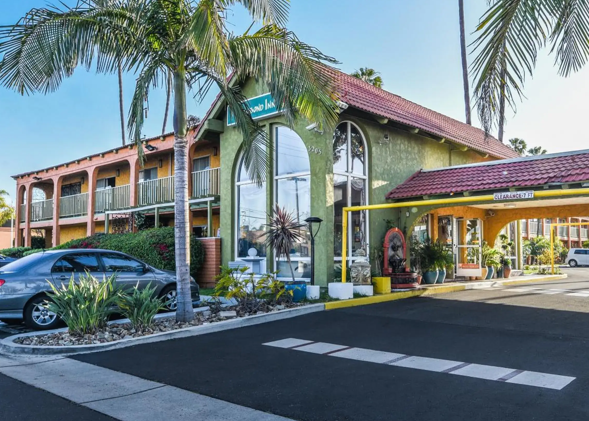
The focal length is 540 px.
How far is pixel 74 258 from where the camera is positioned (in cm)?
1098

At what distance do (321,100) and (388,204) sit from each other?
613cm

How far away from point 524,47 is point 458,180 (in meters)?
10.6

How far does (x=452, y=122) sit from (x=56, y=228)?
2087cm

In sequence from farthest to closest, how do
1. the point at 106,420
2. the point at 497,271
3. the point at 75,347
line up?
the point at 497,271
the point at 75,347
the point at 106,420

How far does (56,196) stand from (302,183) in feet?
61.8

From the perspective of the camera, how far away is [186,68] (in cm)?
1072

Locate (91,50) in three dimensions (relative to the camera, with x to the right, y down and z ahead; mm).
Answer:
(-3698, -2926, 9872)

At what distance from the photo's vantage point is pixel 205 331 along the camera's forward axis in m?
9.89

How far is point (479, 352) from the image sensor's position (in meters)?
7.91

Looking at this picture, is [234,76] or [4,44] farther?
[234,76]

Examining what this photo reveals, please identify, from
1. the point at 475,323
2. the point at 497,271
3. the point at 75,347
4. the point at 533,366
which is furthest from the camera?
the point at 497,271

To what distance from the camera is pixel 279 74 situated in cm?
1023

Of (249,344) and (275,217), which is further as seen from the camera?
(275,217)

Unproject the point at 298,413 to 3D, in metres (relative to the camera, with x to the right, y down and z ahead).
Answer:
(0.04, 1.93, 5.25)

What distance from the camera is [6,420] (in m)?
5.17

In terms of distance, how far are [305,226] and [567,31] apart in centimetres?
968

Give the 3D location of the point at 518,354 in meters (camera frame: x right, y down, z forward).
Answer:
(3.19, 2.04, 7.71)

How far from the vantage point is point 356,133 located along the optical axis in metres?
15.7

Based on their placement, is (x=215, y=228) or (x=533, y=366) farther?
(x=215, y=228)

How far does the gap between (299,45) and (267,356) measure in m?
5.78

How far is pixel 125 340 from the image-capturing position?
29.2 ft

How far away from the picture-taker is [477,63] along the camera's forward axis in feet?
18.8
